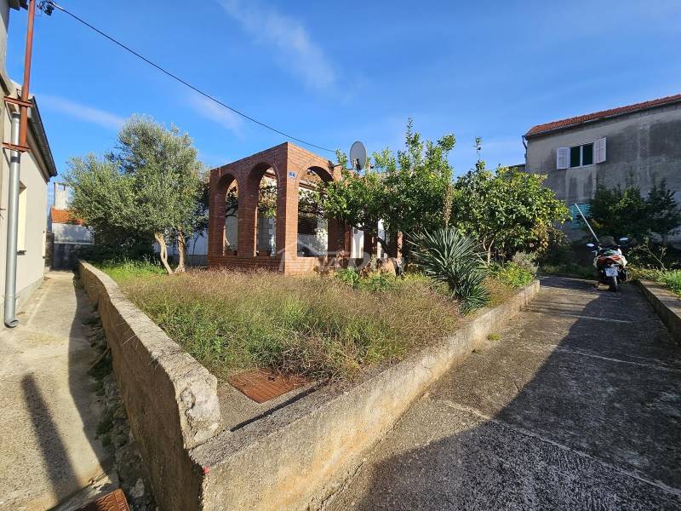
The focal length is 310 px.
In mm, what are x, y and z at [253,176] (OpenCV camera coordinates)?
(-2468, -2227, 8766)

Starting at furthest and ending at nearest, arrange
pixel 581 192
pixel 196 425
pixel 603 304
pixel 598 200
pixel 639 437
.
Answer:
pixel 581 192 → pixel 598 200 → pixel 603 304 → pixel 639 437 → pixel 196 425

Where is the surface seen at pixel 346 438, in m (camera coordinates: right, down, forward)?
(0.04, 1.10, 1.87)

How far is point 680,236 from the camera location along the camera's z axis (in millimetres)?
14125

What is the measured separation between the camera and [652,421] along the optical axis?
89.7 inches

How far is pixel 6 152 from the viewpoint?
4836 millimetres

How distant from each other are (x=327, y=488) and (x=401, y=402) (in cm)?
89

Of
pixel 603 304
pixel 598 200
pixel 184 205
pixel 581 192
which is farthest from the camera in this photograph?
pixel 581 192

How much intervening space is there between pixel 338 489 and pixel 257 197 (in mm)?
8197

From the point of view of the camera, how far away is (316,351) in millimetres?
2297

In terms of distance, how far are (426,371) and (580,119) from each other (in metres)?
21.2

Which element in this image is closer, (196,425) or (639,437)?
(196,425)

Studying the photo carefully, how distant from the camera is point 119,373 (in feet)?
9.31

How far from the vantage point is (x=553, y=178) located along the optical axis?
1786 centimetres

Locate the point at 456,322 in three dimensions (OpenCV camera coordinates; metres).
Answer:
(1.33, 0.76, 3.54)

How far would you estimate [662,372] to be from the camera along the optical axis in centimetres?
305

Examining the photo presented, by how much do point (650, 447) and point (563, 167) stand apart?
19.8 m

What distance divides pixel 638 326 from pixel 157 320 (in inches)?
257

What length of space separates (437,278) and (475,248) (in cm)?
99

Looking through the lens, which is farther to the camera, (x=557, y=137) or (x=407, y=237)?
(x=557, y=137)

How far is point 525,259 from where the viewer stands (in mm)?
9906

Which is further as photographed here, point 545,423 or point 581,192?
point 581,192

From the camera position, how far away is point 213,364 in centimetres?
232
